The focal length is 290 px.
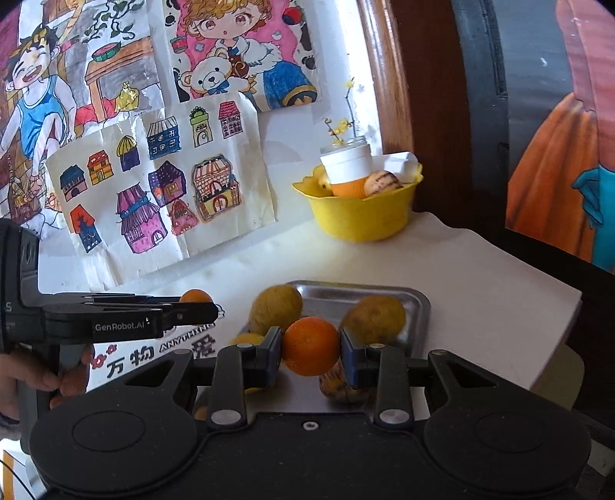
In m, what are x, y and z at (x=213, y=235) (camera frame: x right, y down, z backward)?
(-0.173, -0.052, -0.493)

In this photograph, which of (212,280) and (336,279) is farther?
(212,280)

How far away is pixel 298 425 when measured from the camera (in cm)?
5.5

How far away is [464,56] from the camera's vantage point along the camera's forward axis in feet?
1.448

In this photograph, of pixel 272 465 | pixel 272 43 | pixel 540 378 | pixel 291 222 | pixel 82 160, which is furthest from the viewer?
pixel 291 222

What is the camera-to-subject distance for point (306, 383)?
27.0 cm

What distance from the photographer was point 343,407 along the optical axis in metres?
0.239

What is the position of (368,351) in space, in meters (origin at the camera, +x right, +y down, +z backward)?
(0.022, 0.032, -0.102)

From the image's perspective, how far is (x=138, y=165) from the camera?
37.9 cm

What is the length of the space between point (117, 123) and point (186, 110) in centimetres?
11.7

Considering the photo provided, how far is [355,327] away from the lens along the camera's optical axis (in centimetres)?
26.8

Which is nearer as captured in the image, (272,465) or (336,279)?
(272,465)

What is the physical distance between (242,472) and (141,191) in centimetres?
47.2

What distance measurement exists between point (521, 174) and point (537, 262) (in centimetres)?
21.4

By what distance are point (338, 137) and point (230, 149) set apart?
0.623 feet

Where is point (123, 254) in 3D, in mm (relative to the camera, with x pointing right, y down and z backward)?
(-321, -18, -419)

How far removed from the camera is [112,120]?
329 millimetres

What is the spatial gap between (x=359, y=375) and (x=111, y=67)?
0.518 m

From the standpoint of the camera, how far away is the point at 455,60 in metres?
0.445

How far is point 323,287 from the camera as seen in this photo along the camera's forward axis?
0.377 metres

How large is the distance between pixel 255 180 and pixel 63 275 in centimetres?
40.0

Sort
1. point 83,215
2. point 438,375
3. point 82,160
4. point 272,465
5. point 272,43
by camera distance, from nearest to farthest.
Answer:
point 272,465
point 438,375
point 82,160
point 83,215
point 272,43

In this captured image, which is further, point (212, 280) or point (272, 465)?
point (212, 280)
